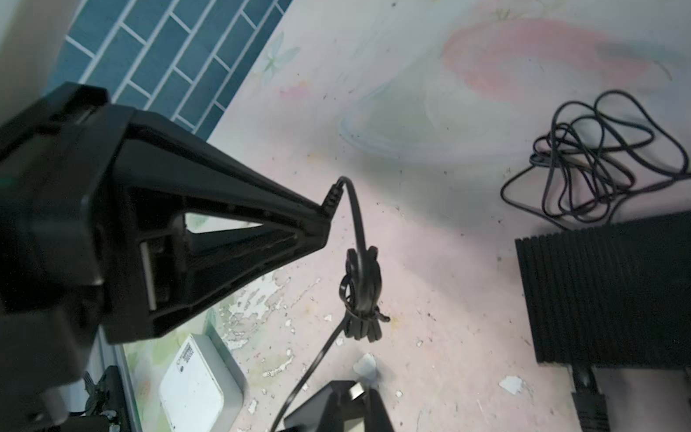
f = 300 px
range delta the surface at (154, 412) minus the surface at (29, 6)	28 cm
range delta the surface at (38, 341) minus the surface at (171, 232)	-3 cm
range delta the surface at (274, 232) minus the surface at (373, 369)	-9 cm
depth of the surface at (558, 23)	25 cm
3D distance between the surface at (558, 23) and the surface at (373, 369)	30 cm
